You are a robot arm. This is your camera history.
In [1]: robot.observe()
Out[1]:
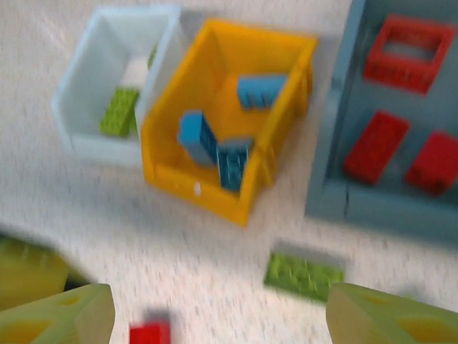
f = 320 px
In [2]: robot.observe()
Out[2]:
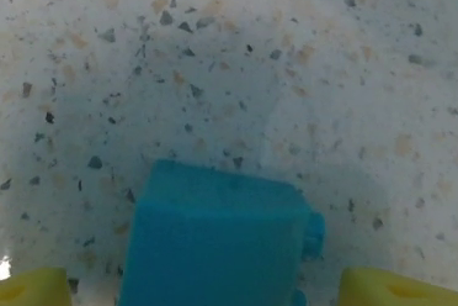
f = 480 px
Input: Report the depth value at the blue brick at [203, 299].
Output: Estimated at 7.1 cm.
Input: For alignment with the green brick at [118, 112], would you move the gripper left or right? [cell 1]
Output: Left!
